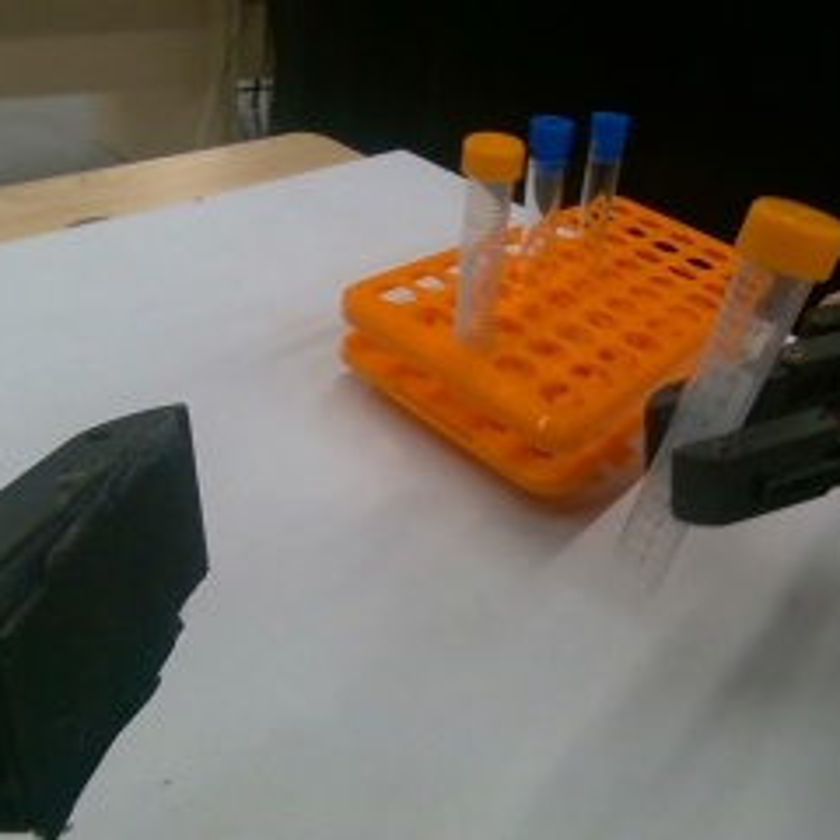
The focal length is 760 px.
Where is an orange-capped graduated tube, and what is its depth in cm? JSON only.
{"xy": [495, 152], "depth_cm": 25.9}
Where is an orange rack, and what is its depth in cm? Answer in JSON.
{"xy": [533, 400], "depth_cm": 28.8}
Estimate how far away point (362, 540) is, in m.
0.281
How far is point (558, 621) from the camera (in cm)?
27.1
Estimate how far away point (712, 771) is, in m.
0.237
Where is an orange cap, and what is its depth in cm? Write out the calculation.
Location: (792, 236)
Edge pixels: (748, 220), (838, 259)
Span in pixels = √((838 - 748)² + (259 - 220)²) = 98 px
True span ≈ 2.0 cm
Distance = focal length × true span / span in pixels = 760 × 2.0 / 98 = 15.5 cm
